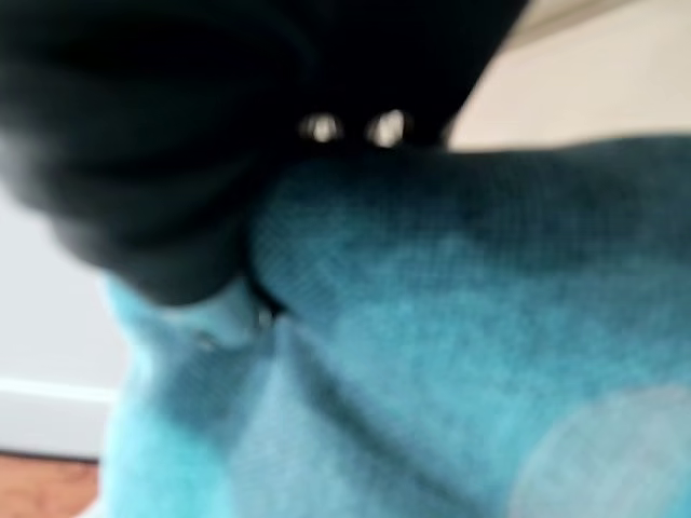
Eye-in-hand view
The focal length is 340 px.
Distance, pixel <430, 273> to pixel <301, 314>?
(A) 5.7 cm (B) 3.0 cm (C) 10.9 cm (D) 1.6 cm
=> B
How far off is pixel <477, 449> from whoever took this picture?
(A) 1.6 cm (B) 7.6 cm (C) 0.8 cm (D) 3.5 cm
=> B
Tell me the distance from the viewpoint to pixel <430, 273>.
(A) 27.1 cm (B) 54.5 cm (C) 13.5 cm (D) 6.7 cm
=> D
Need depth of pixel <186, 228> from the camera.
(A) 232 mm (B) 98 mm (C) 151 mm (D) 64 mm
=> D
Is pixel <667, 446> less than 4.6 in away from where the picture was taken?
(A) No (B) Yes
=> B
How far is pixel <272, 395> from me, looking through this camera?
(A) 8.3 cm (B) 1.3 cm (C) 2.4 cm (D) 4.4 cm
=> A
